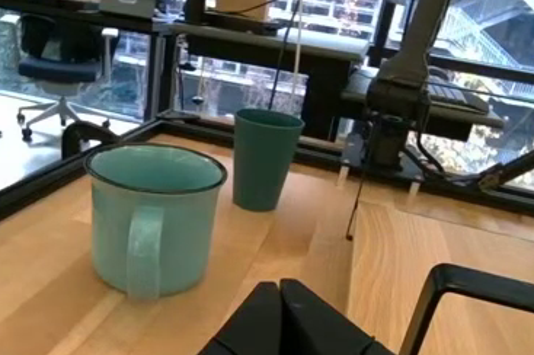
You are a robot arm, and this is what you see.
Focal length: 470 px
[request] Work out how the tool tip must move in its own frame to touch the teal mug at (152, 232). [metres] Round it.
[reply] left: 0.07 metres, down: 0.06 metres, forward: 0.21 metres
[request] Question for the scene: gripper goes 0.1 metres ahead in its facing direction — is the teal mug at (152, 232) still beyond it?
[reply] yes
